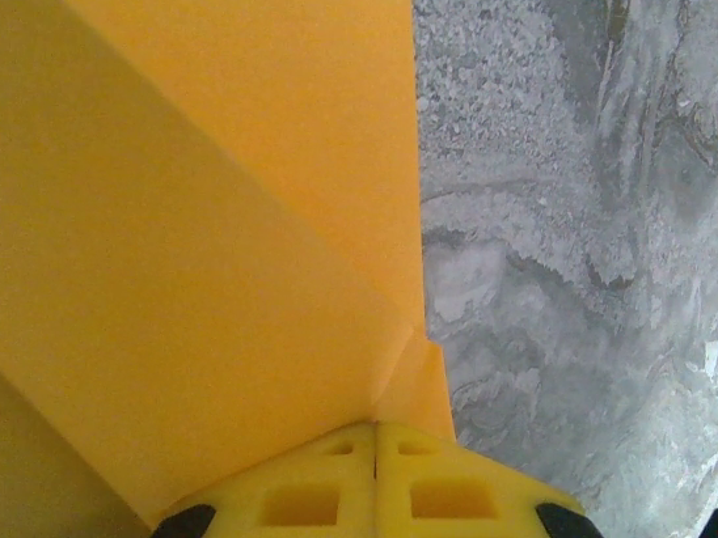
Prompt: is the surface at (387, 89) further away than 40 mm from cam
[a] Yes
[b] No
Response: [a] Yes

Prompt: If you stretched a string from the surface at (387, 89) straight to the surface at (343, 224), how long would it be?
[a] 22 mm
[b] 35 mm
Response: [a] 22 mm

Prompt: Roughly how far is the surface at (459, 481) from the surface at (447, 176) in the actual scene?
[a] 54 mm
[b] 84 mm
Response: [a] 54 mm

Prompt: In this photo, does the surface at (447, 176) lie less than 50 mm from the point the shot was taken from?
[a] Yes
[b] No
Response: [b] No

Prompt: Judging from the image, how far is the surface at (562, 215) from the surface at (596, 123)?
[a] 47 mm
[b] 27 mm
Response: [b] 27 mm

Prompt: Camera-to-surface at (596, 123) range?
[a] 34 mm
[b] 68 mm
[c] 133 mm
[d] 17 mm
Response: [c] 133 mm

